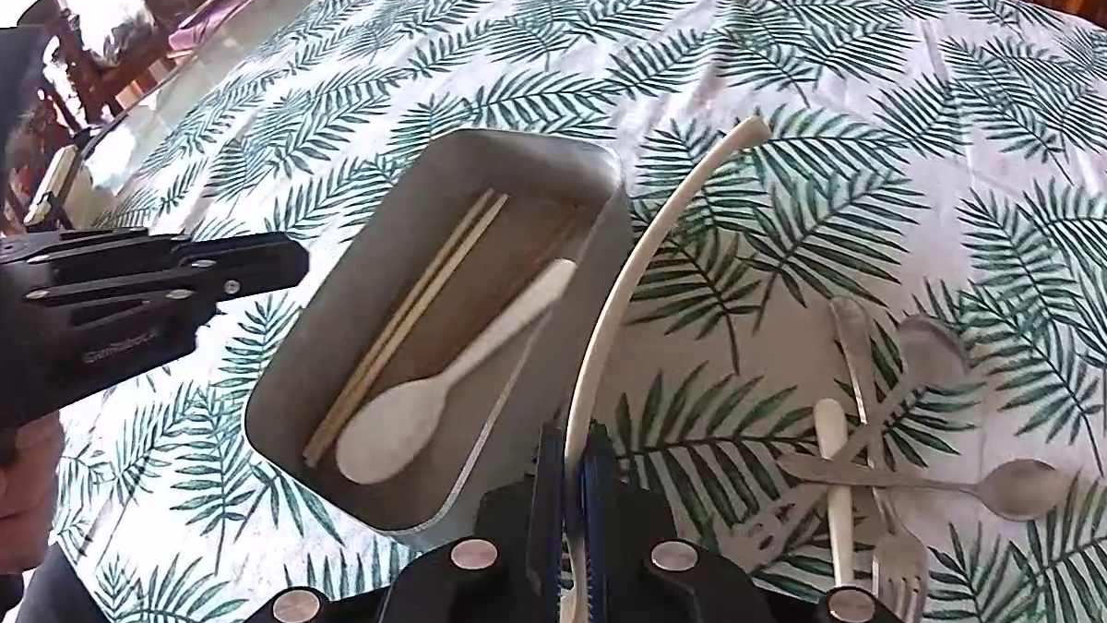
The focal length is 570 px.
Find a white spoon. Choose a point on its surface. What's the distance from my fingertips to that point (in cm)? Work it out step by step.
Where the fingertips would meet: at (577, 460), depth ≈ 12.9 cm
White spoon: at (388, 428), depth ≈ 26.7 cm
Forward = object depth − fingertip depth = 26.7 − 12.9 = 13.8 cm
Right of the fingertips ≈ -9.2 cm
Down from the fingertips ≈ 2.5 cm
Straight-line distance = √(forward² + right² + down²) = √(13.8² + (-9.2)² + 2.5²) = 16.8 cm
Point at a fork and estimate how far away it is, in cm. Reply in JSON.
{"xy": [900, 557], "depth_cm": 19.0}
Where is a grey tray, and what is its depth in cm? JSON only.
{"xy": [485, 440], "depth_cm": 20.1}
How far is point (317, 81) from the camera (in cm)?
51.5
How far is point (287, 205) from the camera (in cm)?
40.0
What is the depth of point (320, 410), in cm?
27.4
